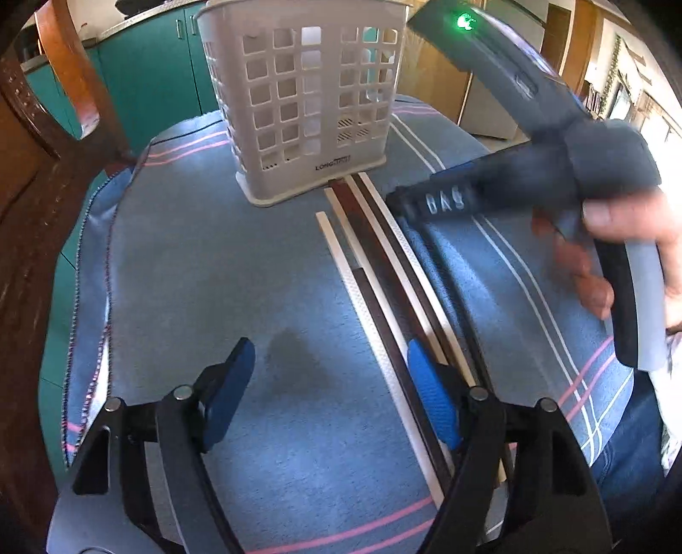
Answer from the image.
What's farther from the viewpoint: the point at column 294, row 494 or the point at column 204, row 289? Answer: the point at column 204, row 289
Of the point at column 278, row 230 and the point at column 197, row 296, which lies nearer to the camera? Answer: the point at column 197, row 296
For my depth test, please say which of the point at column 503, row 218 and the point at column 536, row 303 is the farther object. Answer: the point at column 503, row 218
distance camera the point at column 254, row 96
[centimeters] Answer: 12.4 cm
For the log: distance between the point at column 536, row 303 and the point at column 278, row 230? [centimeters] Answer: 18.9 cm
